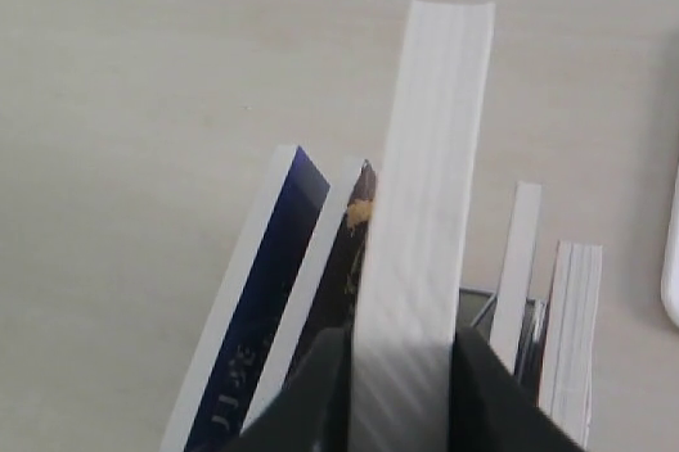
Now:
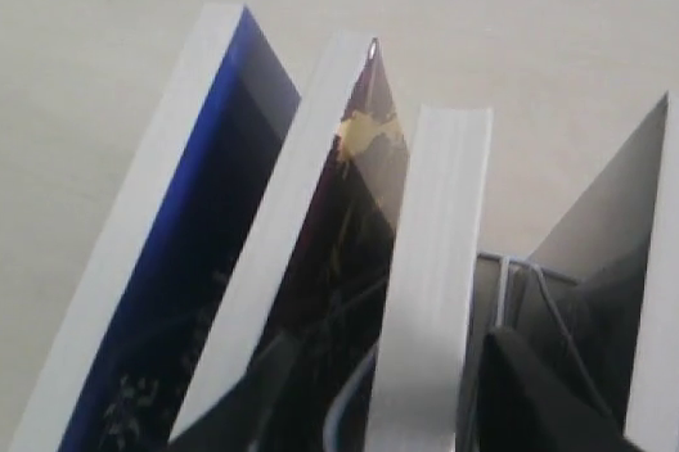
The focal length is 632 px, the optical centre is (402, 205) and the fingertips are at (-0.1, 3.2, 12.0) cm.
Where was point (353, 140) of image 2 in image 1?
[356, 215]
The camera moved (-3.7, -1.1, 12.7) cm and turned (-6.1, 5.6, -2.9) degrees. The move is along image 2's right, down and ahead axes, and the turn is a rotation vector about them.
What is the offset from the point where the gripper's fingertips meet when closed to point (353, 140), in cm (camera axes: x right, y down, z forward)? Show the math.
Match in image 1: (356, 215)
Lens distortion: small
Without the rotation = (356, 215) rotated by (6.1, -5.6, 2.9) degrees = (294, 143)
Shift in x = 294 - 353 = -59 px
Pixels from centre = 294 - 402 = -108 px
Depth = (focal length · move right - pixels from centre · move ahead) / shift = (632 · (-3.7) - (-108) · 12.7) / (-59) = (-2338.4 - (-1371.6)) / (-59) = -966.8 / (-59) = 16.4 cm
Right of the camera = (x - centre x) · depth / focal length = (353 - 402) · 16.4 / 632 = -1.3 cm
Down from the camera = (y - centre y) · depth / focal length = (140 - 205) · 16.4 / 632 = -1.7 cm
From the fingertips = (right, down, depth) - fingertips = (-1.3, -1.7, 16.4) - (-0.1, 3.2, 12.0) = (-1.2, -4.9, 4.4) cm
If I closed now, would that point be between the fingertips? no
